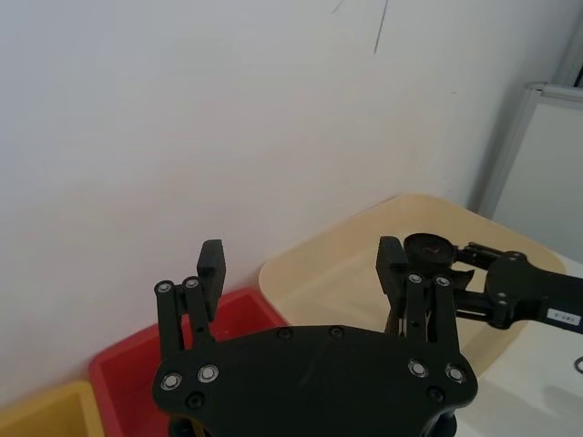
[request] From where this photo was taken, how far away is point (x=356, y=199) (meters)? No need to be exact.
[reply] 0.52 meters.
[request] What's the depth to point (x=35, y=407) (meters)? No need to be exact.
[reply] 0.30 meters.
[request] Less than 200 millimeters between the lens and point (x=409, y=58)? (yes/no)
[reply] No.
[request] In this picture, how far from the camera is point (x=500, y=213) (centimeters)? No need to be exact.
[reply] 80 centimeters.
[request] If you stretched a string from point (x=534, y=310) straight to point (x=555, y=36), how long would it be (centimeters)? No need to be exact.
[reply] 72 centimeters.
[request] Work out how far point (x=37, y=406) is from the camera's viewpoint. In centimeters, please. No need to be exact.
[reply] 30 centimeters.
